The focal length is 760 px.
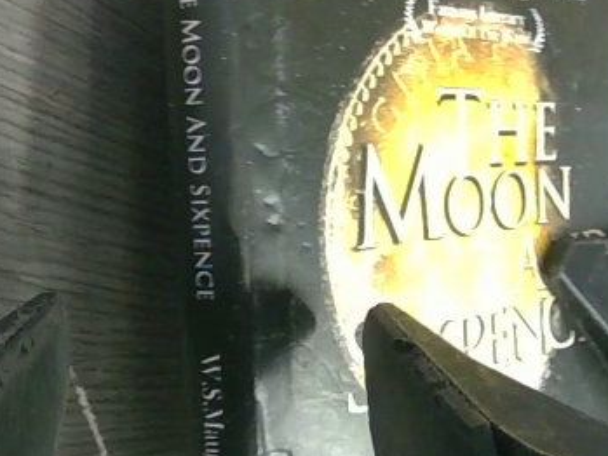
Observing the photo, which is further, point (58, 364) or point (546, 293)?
point (546, 293)

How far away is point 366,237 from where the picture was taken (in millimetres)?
163

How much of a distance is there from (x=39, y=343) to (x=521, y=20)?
14.7cm

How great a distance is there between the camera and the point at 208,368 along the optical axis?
0.14 m

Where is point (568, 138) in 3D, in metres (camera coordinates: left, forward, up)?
(-0.072, 0.215, 0.025)

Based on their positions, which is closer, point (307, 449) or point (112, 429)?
point (307, 449)

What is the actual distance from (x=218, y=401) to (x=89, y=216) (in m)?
0.06

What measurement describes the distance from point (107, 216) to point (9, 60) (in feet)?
0.16

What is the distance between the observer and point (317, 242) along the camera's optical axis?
15.4 centimetres

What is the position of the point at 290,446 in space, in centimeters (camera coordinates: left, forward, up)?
(0.3, 15.0, -4.4)

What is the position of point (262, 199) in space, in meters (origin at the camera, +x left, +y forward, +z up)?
(0.008, 0.145, 0.006)

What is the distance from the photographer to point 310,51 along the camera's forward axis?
0.500 feet

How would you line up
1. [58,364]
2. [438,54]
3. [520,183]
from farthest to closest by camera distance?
[520,183] > [438,54] > [58,364]

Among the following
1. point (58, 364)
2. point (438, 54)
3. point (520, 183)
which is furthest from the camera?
point (520, 183)

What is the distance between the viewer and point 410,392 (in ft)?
0.37

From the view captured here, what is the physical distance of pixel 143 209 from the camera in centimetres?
20.1

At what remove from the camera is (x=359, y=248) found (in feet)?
0.53

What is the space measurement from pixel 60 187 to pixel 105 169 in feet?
0.05

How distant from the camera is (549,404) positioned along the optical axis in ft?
0.32

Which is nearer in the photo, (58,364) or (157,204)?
(58,364)

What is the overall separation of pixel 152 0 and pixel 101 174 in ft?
0.16

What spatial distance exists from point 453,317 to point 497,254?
0.074ft

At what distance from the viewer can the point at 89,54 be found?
0.18 metres
